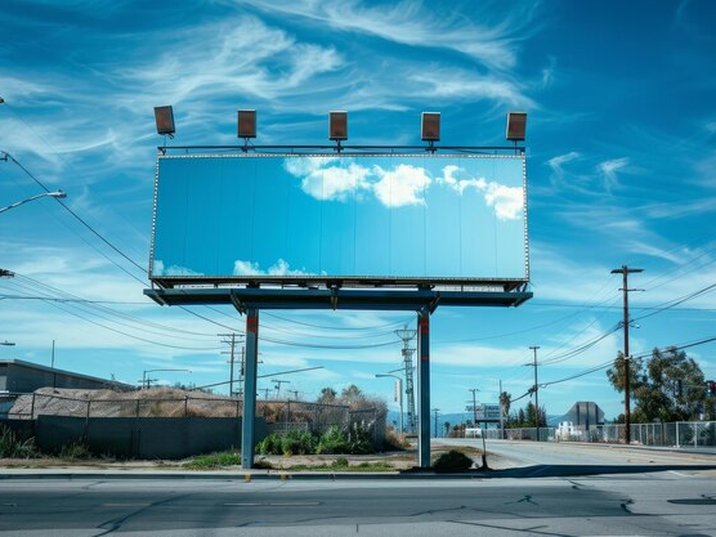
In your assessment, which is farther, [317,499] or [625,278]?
[625,278]

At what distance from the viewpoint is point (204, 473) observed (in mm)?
24934

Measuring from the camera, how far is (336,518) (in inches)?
543

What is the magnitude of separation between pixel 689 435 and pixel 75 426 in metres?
50.3

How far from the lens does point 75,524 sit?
12.9m

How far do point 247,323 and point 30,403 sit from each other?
22.3 meters

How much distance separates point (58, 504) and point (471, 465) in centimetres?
1533

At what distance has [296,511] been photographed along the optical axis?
48.2ft

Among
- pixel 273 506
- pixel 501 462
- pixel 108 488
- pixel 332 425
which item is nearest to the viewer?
pixel 273 506

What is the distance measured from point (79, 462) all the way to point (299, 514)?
17579 mm

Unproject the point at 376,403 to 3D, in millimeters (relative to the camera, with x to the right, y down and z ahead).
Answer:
(1035, 7500, 45545)

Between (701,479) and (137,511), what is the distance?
15264 millimetres

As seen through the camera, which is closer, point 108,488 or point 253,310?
point 108,488

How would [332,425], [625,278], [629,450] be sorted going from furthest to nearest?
[625,278] → [629,450] → [332,425]

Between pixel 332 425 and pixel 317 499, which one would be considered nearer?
pixel 317 499

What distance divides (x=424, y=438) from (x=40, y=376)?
3953 centimetres

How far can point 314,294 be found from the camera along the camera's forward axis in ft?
88.6

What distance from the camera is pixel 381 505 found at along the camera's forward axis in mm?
15678

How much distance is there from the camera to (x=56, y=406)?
40899 millimetres

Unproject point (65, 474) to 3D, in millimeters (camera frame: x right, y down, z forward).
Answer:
(-8560, 6020, 23892)

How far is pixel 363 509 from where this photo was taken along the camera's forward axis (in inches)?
593

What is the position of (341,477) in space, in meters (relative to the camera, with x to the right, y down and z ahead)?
(-0.48, 6.27, 24.67)

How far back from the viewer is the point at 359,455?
118ft
